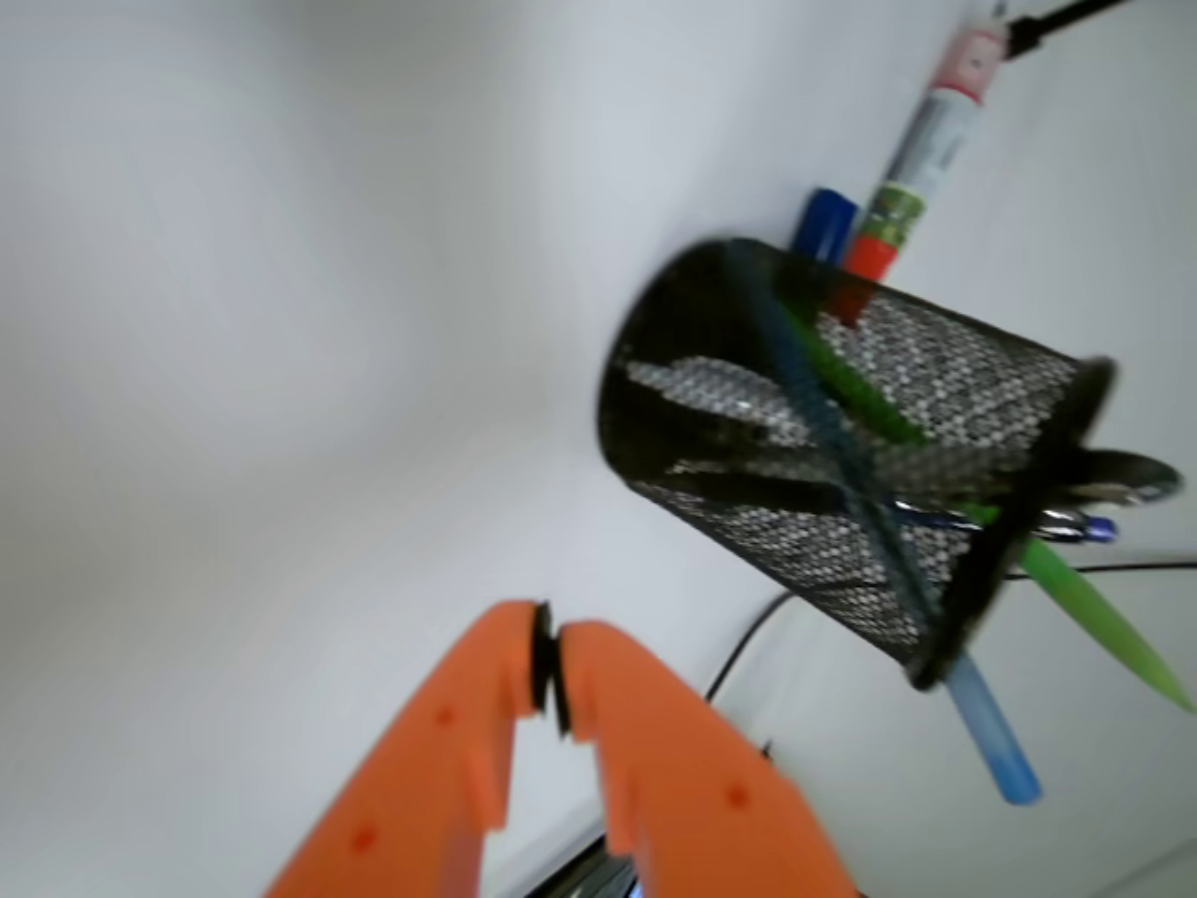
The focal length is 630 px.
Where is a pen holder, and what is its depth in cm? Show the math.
Pixel: (969, 420)
Edge pixels: (644, 295), (1027, 532)
Span in pixels = sqrt((1027 - 644)^2 + (532 - 295)^2) = 450 px
Physical span ≈ 10.4 cm
Depth = focal length * physical span / span in pixels = 630 * 10.4 / 450 = 14.6 cm
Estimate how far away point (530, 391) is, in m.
0.155
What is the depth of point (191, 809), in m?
0.135
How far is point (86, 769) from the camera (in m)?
0.112
